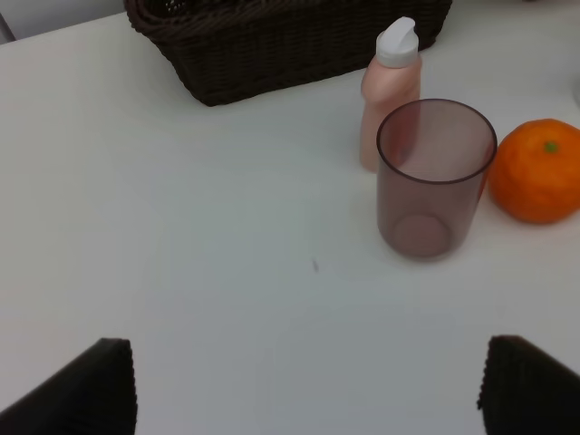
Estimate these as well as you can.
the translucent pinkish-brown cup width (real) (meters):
0.065
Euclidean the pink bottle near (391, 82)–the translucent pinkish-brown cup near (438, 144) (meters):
0.054
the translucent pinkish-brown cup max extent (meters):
0.107
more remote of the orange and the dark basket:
dark basket
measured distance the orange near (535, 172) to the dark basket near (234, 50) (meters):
0.252
